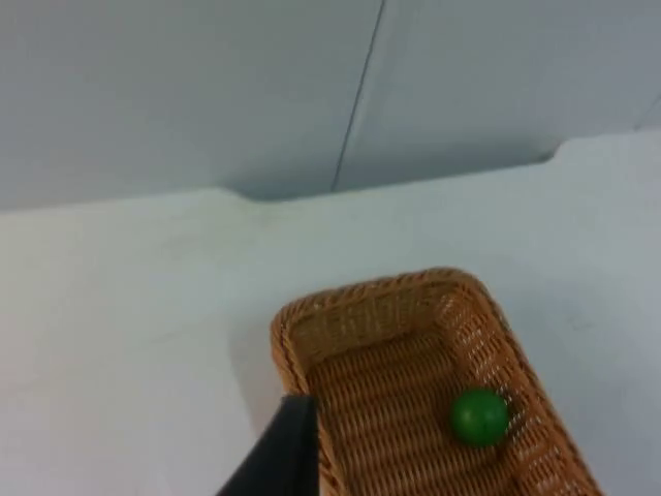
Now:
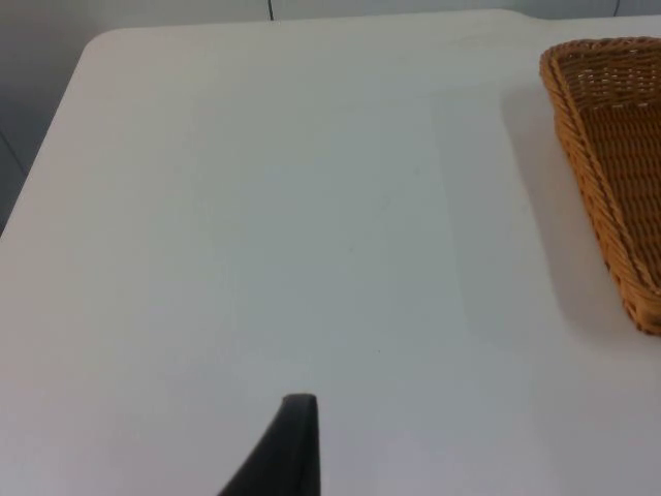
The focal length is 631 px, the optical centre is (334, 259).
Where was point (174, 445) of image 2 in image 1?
out of view
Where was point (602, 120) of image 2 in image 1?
[344, 370]
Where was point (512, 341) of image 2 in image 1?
out of view
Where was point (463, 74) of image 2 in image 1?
[179, 305]
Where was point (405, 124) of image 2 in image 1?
[111, 408]
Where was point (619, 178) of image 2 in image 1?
[371, 464]
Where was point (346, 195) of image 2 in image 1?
out of view
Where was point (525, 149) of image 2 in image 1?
[265, 425]
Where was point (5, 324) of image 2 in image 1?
out of view
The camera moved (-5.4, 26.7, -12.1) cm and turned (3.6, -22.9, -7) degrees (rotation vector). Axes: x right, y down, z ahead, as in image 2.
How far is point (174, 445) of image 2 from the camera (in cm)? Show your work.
In image 1: out of view, so can't triangulate
Depth by eye ≈ 41.8 cm
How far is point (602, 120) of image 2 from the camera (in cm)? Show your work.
In image 1: (344, 370)
Lens distortion: small
With the camera's turn undone = (344, 370) rotated by (-3.6, 22.9, 7) degrees = (595, 441)
Shift in y = 441 - 120 = 321 px
Pixels from centre = 441 - 259 = 182 px
Depth = (focal length · move down - pixels from centre · move ahead) / shift = (631 · 26.7 - 182 · (-12.1)) / 321 = (16847.7 - (-2202.2)) / 321 = 19049.9 / 321 = 59.3 cm
